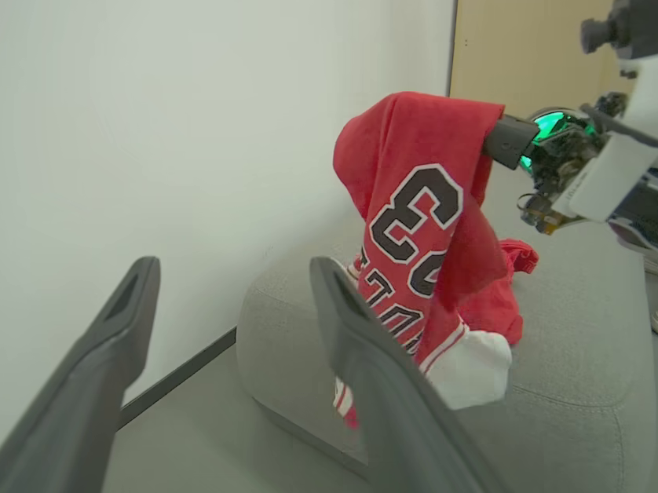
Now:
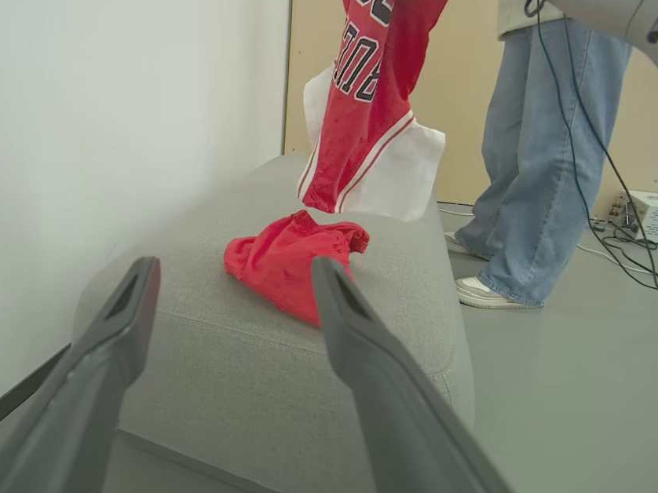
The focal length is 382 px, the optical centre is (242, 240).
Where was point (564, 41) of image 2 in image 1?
out of view
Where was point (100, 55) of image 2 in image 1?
[268, 81]
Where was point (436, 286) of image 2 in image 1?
[619, 314]
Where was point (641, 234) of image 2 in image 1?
out of view
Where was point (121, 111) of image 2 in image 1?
[283, 128]
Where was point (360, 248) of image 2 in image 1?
[527, 268]
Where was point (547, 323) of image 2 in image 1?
out of view
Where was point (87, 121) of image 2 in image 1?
[255, 140]
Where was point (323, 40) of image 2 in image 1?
[494, 33]
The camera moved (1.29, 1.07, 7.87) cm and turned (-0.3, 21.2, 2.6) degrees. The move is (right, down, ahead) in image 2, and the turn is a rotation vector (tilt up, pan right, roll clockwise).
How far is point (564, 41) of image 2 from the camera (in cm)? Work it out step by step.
In image 1: out of view, so can't triangulate
Estimated depth ≈ 90.3 cm
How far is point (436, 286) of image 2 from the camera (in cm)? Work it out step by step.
In image 1: (619, 314)
Lens distortion: too large to triangulate
Estimated depth ≈ 56.7 cm
